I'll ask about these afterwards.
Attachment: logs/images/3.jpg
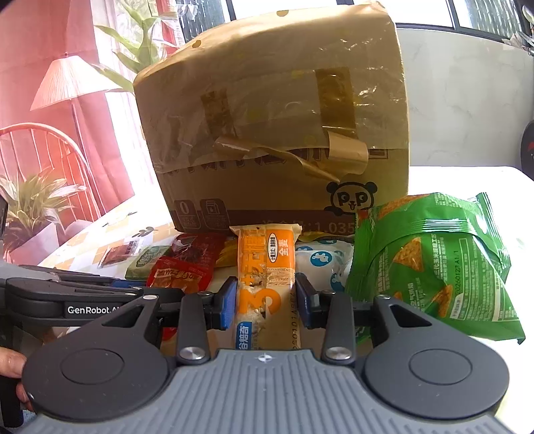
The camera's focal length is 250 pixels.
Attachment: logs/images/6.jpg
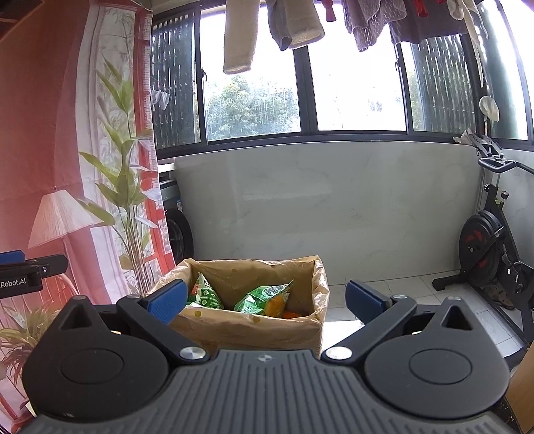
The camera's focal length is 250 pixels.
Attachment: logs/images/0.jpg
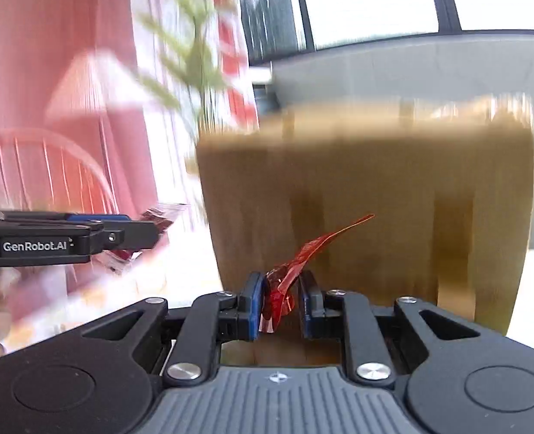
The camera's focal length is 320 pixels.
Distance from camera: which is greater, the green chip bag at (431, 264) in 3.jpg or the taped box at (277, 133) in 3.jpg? the taped box
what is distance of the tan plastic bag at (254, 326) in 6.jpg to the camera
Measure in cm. approximately 31.9 cm
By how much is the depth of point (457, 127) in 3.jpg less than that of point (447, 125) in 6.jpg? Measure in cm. 35.5 cm
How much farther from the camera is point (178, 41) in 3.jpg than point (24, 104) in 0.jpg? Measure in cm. 27.7 cm
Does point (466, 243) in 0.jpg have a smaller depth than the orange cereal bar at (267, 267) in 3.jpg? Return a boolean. false
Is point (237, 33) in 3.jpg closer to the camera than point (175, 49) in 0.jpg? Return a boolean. true
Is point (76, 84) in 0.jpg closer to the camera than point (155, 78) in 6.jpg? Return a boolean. true
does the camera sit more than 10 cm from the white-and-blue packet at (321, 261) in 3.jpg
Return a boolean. true
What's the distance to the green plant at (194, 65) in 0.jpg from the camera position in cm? approximately 72.1 cm
